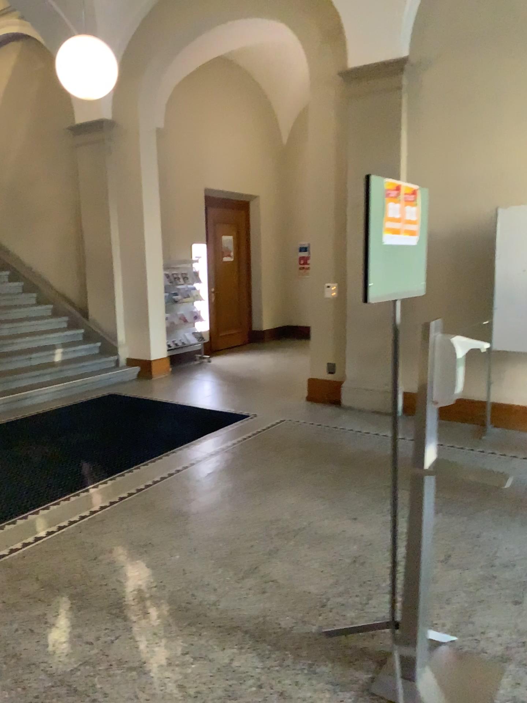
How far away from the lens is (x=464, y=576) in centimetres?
281

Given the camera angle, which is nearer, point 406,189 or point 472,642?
point 406,189

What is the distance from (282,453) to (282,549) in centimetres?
150

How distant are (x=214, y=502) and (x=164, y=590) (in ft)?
3.27

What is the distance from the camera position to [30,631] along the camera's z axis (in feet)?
8.08

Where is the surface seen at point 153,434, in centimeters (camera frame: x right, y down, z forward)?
(-93, 77, 499)

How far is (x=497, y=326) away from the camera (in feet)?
16.0

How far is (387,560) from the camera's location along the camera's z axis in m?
2.96

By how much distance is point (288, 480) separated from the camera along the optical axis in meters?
4.06

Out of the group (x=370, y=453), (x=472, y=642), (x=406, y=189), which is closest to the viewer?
(x=406, y=189)

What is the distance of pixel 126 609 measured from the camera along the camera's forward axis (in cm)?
260

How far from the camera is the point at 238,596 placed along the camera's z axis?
2693mm

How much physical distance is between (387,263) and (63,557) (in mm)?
2312

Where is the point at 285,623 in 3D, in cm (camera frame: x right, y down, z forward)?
(10, 120, 249)

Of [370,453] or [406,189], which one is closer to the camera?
[406,189]

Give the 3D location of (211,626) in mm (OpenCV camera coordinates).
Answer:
(-218, 1204, 2479)

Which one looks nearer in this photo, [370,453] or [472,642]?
[472,642]

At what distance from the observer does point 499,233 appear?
4797 mm

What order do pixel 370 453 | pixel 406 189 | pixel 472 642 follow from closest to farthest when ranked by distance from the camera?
pixel 406 189 < pixel 472 642 < pixel 370 453

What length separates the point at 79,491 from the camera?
3896 millimetres

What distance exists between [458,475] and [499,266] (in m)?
1.88

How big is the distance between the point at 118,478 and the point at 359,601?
210 centimetres

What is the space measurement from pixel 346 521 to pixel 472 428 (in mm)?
1982
